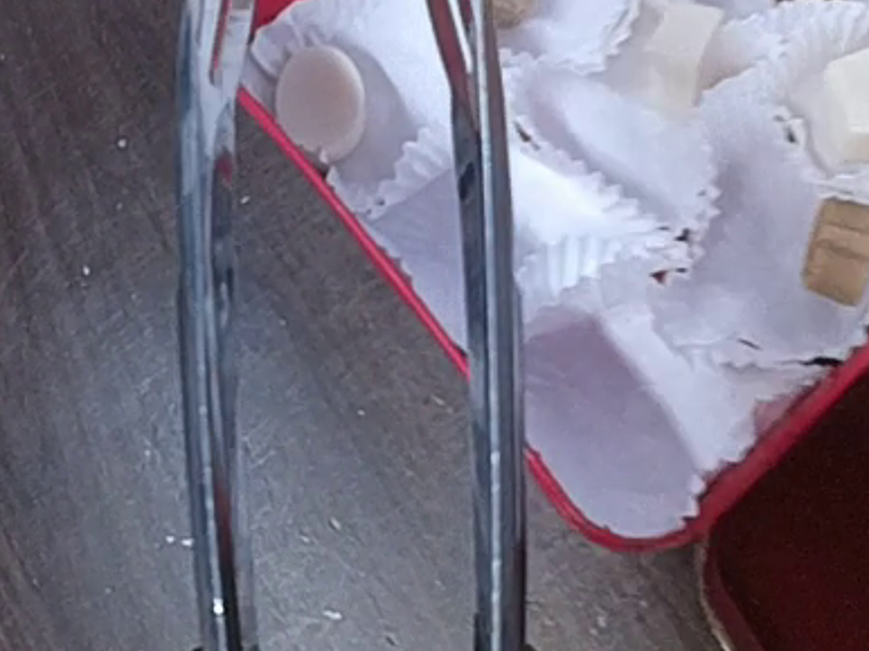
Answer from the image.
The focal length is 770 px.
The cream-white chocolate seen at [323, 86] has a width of 1.1 in.
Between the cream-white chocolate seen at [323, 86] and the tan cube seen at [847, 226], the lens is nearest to the tan cube.
